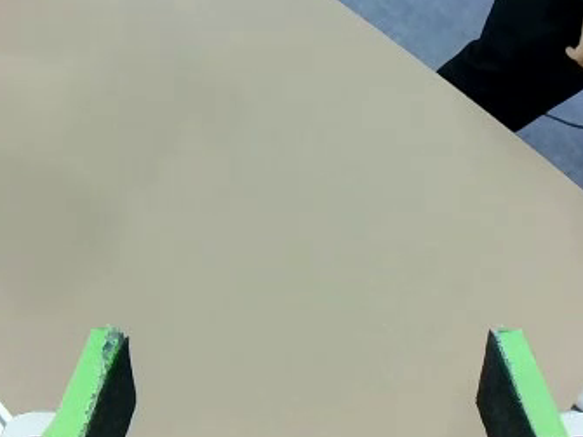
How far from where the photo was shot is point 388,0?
6.203 ft

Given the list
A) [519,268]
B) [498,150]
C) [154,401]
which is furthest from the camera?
[498,150]

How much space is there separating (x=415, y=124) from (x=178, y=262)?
30.1cm

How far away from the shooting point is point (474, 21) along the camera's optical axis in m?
1.890

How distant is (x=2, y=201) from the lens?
61.9 centimetres

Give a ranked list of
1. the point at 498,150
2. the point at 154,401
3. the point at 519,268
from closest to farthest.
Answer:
the point at 154,401 → the point at 519,268 → the point at 498,150

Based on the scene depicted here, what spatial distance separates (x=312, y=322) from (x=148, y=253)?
0.569 feet

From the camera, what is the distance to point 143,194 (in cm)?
63.5

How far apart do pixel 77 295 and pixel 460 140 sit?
1.449 feet

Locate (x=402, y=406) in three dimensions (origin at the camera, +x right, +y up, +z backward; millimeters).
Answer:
(104, -178, -572)

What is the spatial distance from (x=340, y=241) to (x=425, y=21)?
1441 millimetres

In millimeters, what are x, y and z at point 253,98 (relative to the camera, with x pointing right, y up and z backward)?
(-42, 133, -689)

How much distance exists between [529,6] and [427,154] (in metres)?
0.315

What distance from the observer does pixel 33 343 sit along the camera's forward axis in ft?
1.857

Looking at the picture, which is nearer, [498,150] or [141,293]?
[141,293]

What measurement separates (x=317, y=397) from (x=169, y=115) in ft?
1.099

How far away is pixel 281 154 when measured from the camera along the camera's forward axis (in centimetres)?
66.4

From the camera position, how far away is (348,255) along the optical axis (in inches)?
24.65

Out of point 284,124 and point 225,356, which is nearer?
point 225,356

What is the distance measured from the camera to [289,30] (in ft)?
2.388

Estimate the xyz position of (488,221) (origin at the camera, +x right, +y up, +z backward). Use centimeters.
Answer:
(21.0, -0.6, -65.2)

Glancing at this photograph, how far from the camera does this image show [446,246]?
63.6 centimetres
